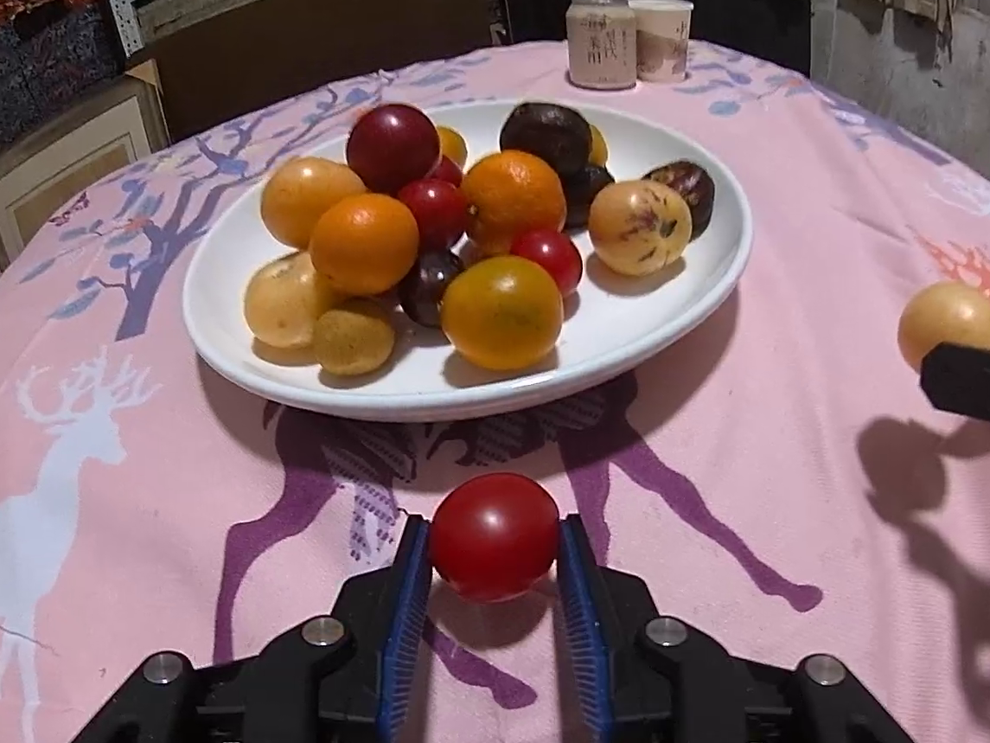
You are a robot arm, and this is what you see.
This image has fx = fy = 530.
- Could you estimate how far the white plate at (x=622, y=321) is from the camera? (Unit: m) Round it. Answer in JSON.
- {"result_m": 0.19}
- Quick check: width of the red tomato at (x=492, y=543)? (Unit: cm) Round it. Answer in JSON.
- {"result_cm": 3}
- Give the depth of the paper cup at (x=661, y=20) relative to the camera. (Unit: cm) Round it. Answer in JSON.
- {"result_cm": 39}
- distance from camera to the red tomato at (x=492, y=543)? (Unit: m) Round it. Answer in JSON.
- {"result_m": 0.11}
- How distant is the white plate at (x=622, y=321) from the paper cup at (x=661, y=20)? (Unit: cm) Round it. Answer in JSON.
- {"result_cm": 40}
